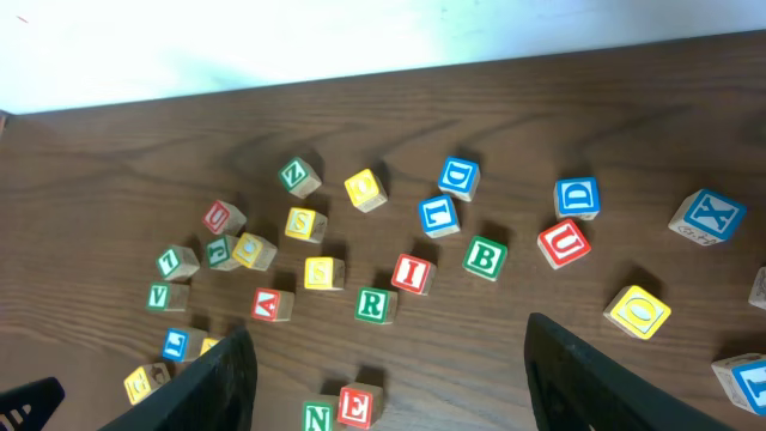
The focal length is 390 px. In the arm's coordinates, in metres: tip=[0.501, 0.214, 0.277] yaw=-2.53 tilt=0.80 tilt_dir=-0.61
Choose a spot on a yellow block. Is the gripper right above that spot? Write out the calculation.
Yellow block: pixel (299, 228)
Going straight down, the gripper lands at: (483, 344)
Offset right in the picture ≈ -0.172 m
Offset up in the picture ≈ 0.112 m
Picture right, in the arm's axes = (cos(yaw), sin(yaw)) = (cos(-2.53), sin(-2.53)) = (-0.819, -0.574)
Picture up, in the arm's axes = (-sin(yaw), cos(yaw)) = (0.574, -0.819)
Move = offset right · picture right + offset up · picture up = -0.172 · (-0.819, -0.574) + 0.112 · (0.574, -0.819) = (0.205, 0.007) m
Goal = tip + move = (0.501, 0.214) + (0.205, 0.007) = (0.706, 0.221) m
Length of the move = √(0.205² + 0.007²) = 0.205 m
Lined up (within 0.02 m)? 0.205 ≥ 0.02, so no
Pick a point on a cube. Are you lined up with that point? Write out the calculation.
Cube: pixel (365, 190)
Going straight down, the gripper lands at: (483, 344)
Offset right in the picture ≈ -0.099 m
Offset up in the picture ≈ 0.144 m
Picture right, in the arm's axes = (cos(yaw), sin(yaw)) = (cos(-2.53), sin(-2.53)) = (-0.819, -0.574)
Picture up, in the arm's axes = (-sin(yaw), cos(yaw)) = (0.574, -0.819)
Move = offset right · picture right + offset up · picture up = -0.099 · (-0.819, -0.574) + 0.144 · (0.574, -0.819) = (0.164, -0.061) m
Goal = tip + move = (0.501, 0.214) + (0.164, -0.061) = (0.665, 0.153) m
Length of the move = √(0.164² + (-0.061)²) = 0.175 m
Lined up (within 0.02 m)? 0.175 ≥ 0.02, so no
